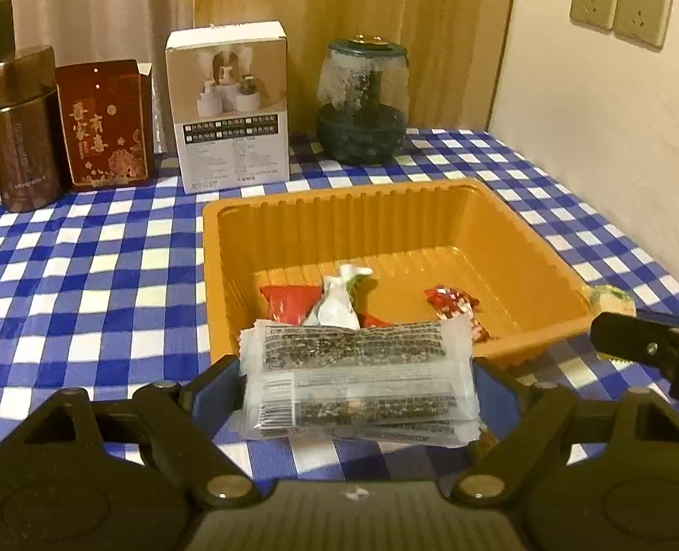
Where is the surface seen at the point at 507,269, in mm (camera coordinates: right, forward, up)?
(151, 367, 5)

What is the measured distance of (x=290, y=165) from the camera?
562mm

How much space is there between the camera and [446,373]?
0.441ft

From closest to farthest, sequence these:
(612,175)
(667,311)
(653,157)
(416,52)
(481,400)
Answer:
1. (481,400)
2. (667,311)
3. (653,157)
4. (612,175)
5. (416,52)

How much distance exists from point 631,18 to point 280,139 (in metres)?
0.482

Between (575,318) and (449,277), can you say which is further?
(449,277)

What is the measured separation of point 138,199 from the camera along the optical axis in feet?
1.575

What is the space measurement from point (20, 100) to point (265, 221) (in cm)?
34.6

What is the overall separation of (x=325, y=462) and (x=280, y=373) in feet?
0.464

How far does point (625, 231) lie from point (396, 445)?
444 millimetres

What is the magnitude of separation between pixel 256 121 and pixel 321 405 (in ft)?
1.332

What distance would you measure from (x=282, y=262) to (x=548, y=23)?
54.6 centimetres

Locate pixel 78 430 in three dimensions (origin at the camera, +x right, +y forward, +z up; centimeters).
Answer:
(-5.3, 7.2, -3.2)

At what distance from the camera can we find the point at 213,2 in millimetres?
469

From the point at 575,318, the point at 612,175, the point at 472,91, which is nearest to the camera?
the point at 575,318

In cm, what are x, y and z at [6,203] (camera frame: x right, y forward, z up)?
(-43.1, 42.6, 8.7)

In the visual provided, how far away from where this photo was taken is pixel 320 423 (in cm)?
12.8

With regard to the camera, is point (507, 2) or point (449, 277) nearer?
point (449, 277)

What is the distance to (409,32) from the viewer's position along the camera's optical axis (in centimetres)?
57.7

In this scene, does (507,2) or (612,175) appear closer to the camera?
(612,175)

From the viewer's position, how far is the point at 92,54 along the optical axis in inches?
43.72

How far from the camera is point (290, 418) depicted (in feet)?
0.424

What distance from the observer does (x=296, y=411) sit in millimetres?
130
